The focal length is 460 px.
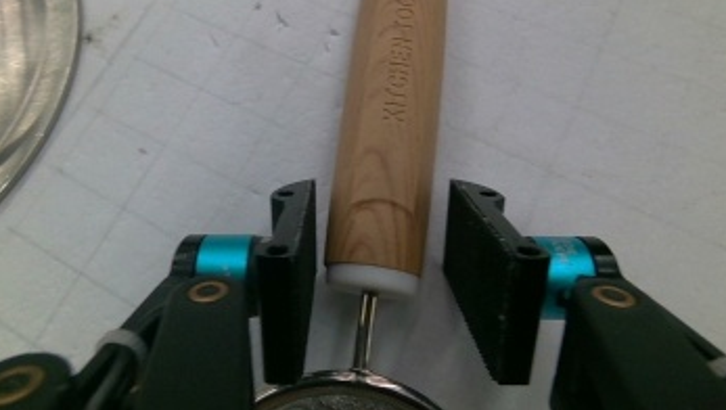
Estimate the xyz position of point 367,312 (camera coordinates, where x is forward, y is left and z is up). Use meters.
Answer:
(0.096, -0.001, -0.023)

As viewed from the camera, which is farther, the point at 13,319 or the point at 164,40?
the point at 164,40

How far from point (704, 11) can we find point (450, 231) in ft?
0.34

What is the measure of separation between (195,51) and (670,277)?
13.9 cm

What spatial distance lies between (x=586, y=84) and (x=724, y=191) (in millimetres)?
42

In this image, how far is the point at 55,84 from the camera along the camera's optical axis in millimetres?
127

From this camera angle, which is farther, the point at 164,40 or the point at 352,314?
the point at 164,40

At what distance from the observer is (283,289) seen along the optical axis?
0.227 ft

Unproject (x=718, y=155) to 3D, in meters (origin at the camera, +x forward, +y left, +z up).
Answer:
(0.119, -0.090, 0.012)

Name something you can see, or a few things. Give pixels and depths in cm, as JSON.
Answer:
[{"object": "wooden handle", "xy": [388, 103], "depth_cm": 10.5}]

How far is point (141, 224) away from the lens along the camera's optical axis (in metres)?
0.12

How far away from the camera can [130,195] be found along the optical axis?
0.12 m

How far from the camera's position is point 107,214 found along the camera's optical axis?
0.12 metres

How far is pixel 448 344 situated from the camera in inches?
4.24

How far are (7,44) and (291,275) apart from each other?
0.416 ft

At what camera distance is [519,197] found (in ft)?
0.38

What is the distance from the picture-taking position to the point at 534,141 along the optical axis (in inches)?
4.75
